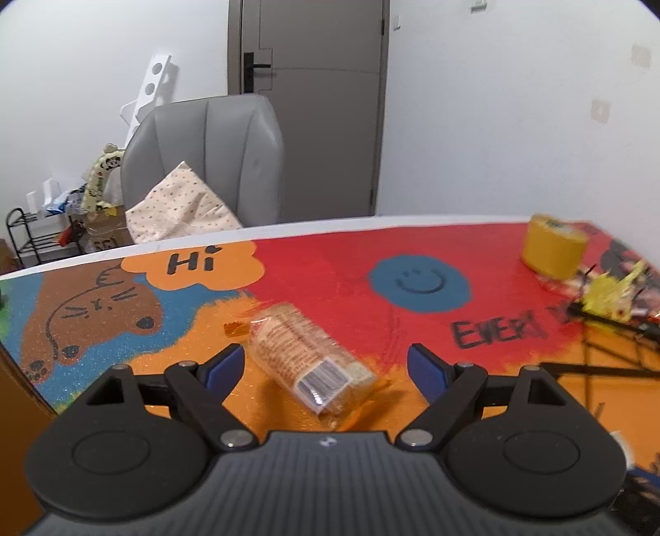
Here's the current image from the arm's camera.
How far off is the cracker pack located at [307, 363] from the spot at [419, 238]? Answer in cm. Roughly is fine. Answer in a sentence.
distance from the spot at [419, 238] to the cracker pack located at [307, 363] is roughly 23 centimetres

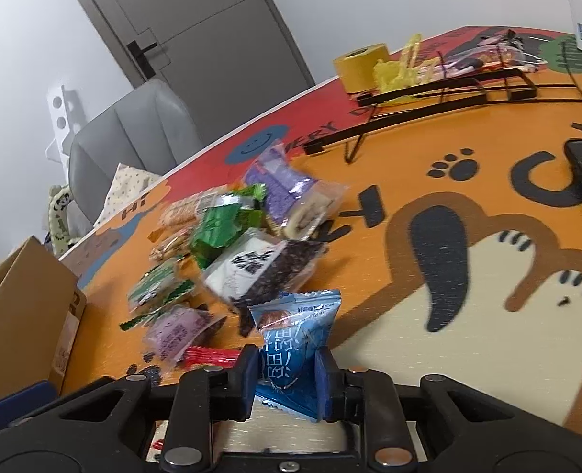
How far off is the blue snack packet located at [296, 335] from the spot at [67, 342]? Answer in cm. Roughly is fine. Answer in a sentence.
distance from the spot at [67, 342] to the blue snack packet located at [296, 335] is roughly 27 centimetres

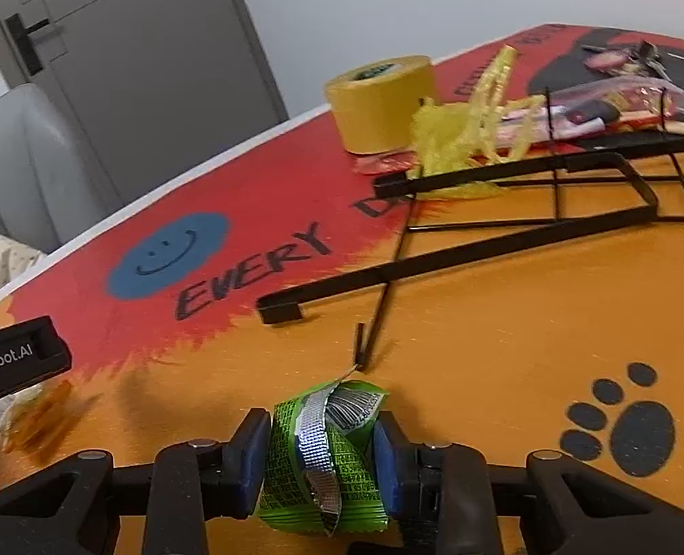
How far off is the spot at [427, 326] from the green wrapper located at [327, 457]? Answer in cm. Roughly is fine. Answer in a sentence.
distance from the green wrapper located at [327, 457] to the spot at [427, 326] is roughly 10 centimetres

